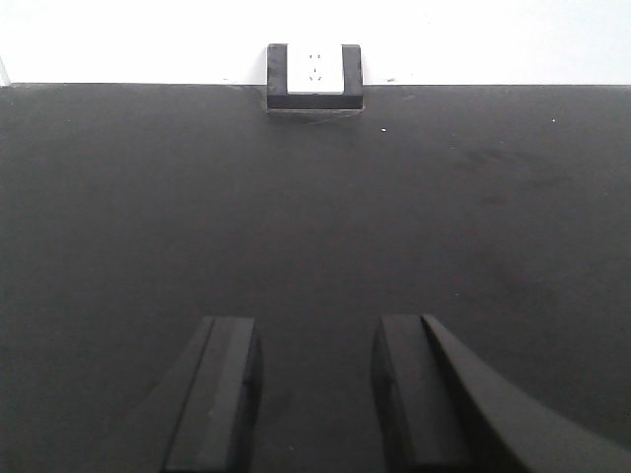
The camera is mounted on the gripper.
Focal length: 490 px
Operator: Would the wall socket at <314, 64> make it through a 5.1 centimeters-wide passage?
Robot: No.
